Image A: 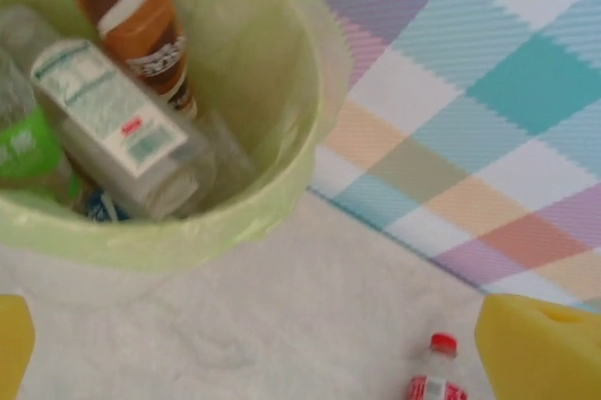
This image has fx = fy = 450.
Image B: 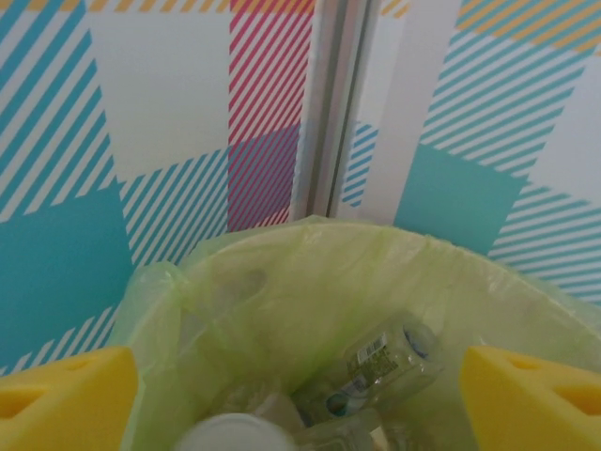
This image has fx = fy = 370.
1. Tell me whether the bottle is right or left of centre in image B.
right
